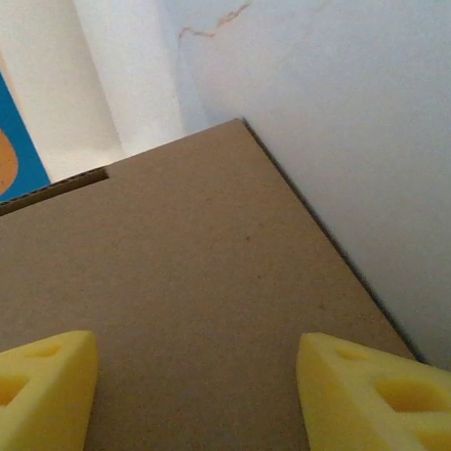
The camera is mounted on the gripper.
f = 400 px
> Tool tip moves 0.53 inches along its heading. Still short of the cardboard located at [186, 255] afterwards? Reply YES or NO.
YES
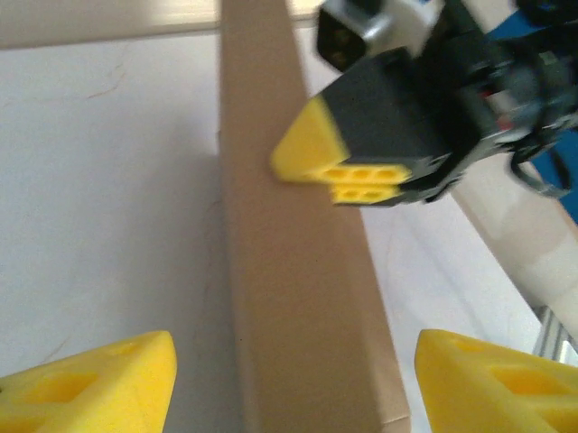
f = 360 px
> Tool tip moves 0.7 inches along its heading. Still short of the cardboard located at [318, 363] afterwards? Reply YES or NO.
YES
